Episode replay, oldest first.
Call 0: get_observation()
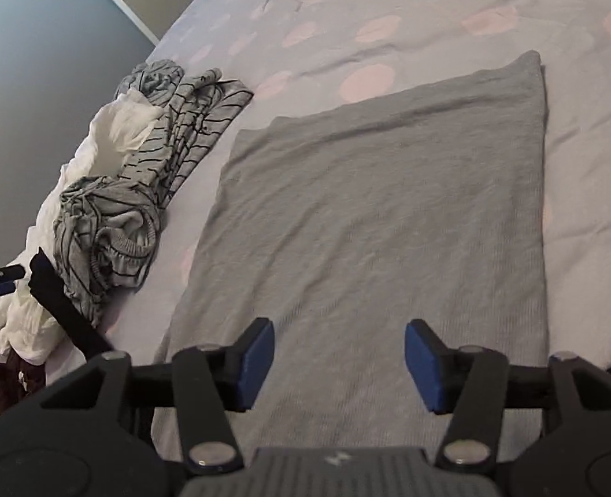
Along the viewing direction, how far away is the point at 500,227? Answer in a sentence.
The distance from the camera to the point at 500,227 is 310 millimeters.

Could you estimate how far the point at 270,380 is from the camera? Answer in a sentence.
The point at 270,380 appears at a camera distance of 357 millimeters.

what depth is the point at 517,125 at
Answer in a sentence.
The z-distance from the camera to the point at 517,125 is 346 millimeters.

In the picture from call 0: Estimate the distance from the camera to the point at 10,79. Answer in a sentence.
Along the camera's viewing axis, the point at 10,79 is 1453 millimeters out.

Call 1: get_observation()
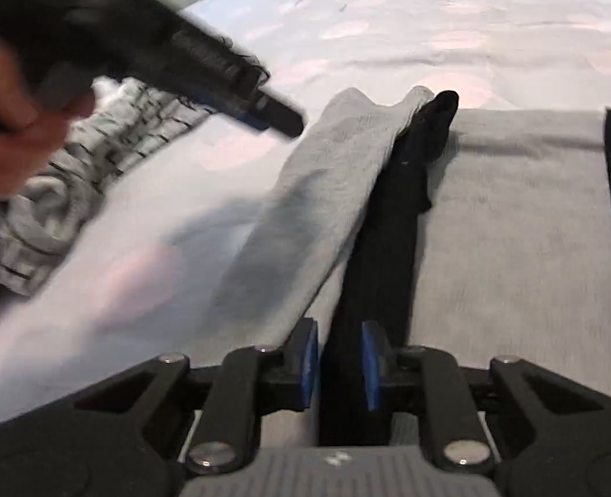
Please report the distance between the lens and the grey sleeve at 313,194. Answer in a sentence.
Seen from the camera, the grey sleeve at 313,194 lies at a depth of 223 millimeters.

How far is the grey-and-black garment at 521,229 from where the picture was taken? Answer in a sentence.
From the lens, the grey-and-black garment at 521,229 is about 206 millimeters away.

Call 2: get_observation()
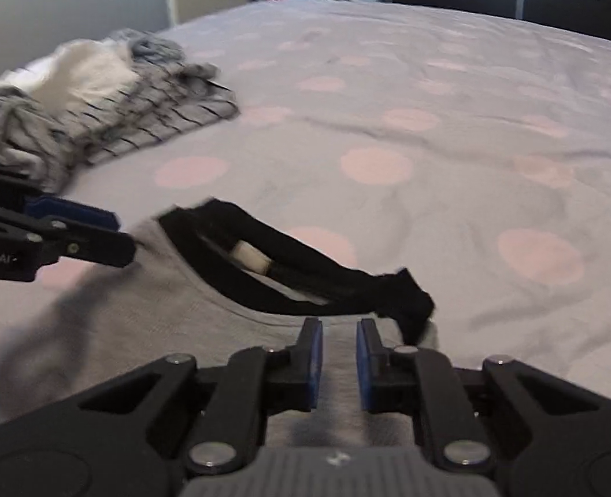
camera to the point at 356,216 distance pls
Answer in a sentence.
Measured from the camera, the point at 356,216 is 347 millimeters away.

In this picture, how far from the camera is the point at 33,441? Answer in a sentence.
The point at 33,441 lies at roughly 55 millimeters from the camera.

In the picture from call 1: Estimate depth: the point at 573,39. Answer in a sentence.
The z-distance from the camera to the point at 573,39 is 354 millimeters.

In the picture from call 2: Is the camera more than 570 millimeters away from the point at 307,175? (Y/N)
N

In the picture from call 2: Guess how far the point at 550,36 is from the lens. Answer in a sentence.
The camera is separated from the point at 550,36 by 958 millimeters.

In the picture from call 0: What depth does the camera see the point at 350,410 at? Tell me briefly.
The point at 350,410 is at a depth of 306 millimeters.

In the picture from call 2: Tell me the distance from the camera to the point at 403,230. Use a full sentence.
The distance from the camera to the point at 403,230 comes out to 331 millimeters.

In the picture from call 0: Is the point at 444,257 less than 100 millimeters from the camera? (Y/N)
N

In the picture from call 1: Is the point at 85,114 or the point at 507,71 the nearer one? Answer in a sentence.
Weighing the point at 85,114 against the point at 507,71 for camera distance, the nearer is the point at 85,114.

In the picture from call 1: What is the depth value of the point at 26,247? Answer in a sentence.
The range from the camera to the point at 26,247 is 283 millimeters.

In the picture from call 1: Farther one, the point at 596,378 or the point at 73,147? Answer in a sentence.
For the point at 596,378 versus the point at 73,147, the deeper object is the point at 73,147.

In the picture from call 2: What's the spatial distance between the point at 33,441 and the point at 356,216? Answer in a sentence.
The actual distance between the point at 33,441 and the point at 356,216 is close to 309 millimeters.

